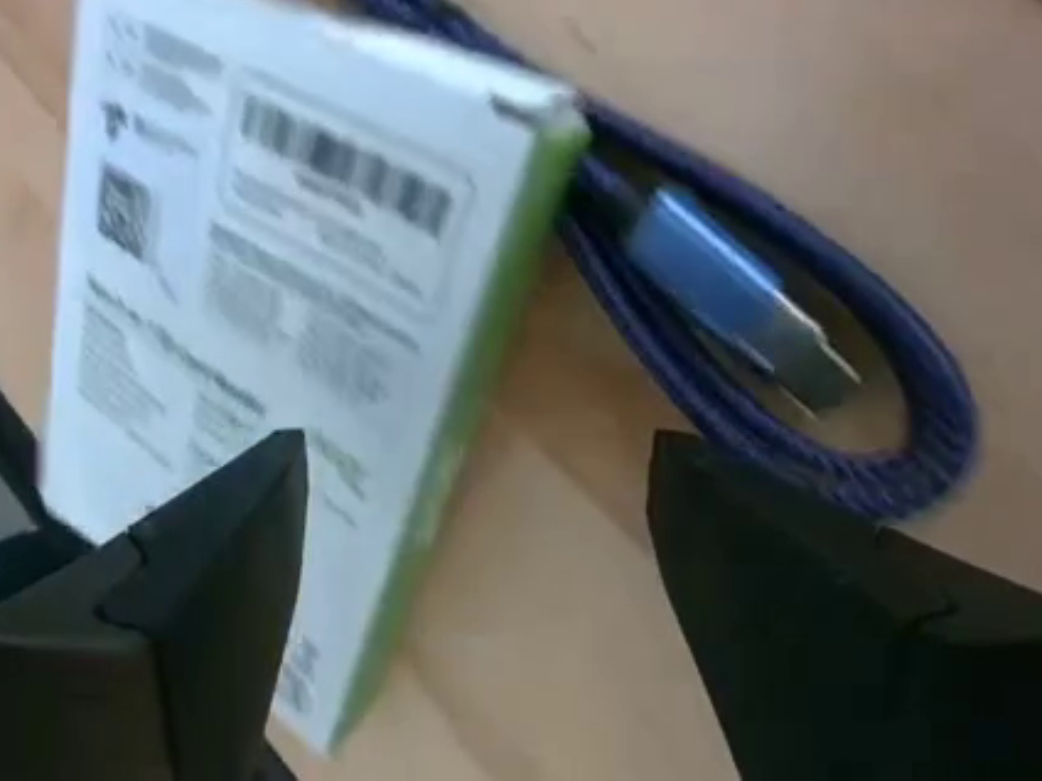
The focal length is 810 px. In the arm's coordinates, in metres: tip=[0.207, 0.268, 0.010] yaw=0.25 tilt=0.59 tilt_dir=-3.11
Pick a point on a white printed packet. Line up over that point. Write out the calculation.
White printed packet: pixel (298, 266)
Spot straight below the gripper: (547, 437)
Gap right in the picture ≈ -0.026 m
Gap up in the picture ≈ 0.027 m
Picture right, in the arm's axes = (cos(yaw), sin(yaw)) = (cos(0.25), sin(0.25)) = (0.969, 0.247)
Picture up, in the arm's axes = (-sin(yaw), cos(yaw)) = (-0.247, 0.969)
Move = gap right × picture right + gap up × picture up = -0.026 × (0.969, 0.247) + 0.027 × (-0.247, 0.969) = (-0.032, 0.020) m
New position = tip + move = (0.207, 0.268) + (-0.032, 0.020) = (0.175, 0.288) m
Distance to move = √((-0.032)² + 0.020²) = 0.038 m
Lined up before the move (within 0.02 m)? 0.038 ≥ 0.02, so no
